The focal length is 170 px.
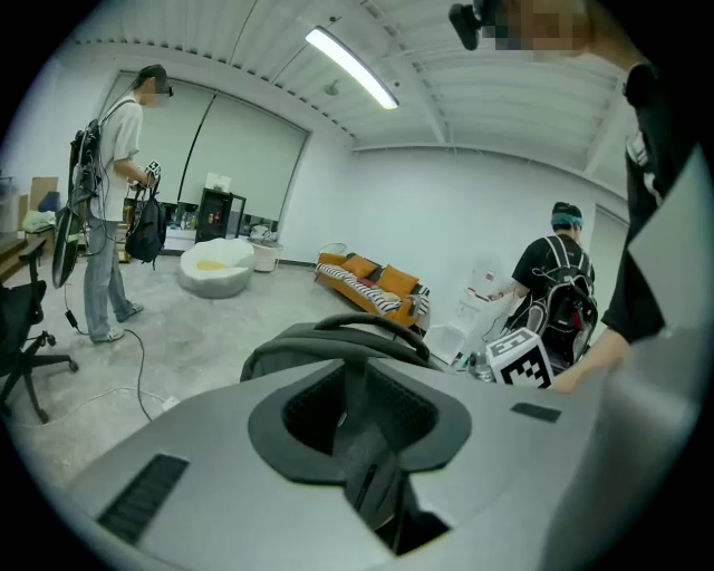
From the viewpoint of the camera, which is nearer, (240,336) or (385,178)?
(240,336)

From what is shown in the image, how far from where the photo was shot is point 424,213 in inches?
81.76

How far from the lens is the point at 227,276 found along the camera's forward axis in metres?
1.37

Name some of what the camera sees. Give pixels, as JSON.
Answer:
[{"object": "strap", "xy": [368, 452]}]

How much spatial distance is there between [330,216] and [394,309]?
90.48 inches

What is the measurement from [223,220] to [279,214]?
106.6 cm

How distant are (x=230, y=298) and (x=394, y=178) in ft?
8.90

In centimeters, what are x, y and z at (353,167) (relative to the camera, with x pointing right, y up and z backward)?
(-3.0, 218.1, -287.9)

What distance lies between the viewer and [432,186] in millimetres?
1984

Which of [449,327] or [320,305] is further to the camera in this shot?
[320,305]

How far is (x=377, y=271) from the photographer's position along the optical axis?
2434mm

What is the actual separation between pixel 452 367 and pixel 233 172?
3.80 m

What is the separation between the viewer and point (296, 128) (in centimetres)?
215.0

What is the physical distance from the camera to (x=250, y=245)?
178.0 centimetres

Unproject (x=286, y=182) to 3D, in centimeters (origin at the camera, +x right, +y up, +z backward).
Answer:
(-116.8, 168.9, -251.8)

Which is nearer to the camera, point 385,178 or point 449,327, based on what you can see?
point 449,327

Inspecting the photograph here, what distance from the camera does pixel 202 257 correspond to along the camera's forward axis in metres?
1.48

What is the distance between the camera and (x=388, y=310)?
1.72m
